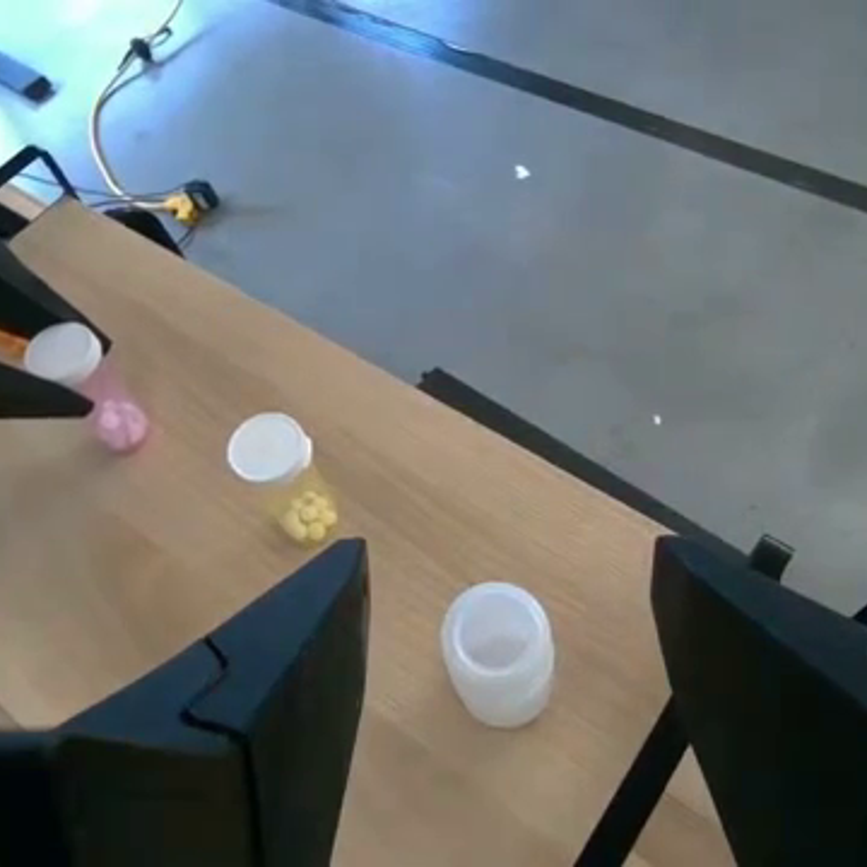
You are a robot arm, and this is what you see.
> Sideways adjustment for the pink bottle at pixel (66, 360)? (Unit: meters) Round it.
Something like 0.15 meters to the left.
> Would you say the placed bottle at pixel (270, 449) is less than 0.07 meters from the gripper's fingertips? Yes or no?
no
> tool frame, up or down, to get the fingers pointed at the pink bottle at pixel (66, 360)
In the gripper's own frame, pointing straight at the pink bottle at pixel (66, 360) requires the gripper to move down.
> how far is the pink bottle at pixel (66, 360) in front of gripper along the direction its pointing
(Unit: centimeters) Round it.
About 19 centimeters along the axis.
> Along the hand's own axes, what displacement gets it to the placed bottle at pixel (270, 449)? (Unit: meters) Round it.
You'd move 0.07 meters to the left, 0.04 meters down and 0.15 meters forward.
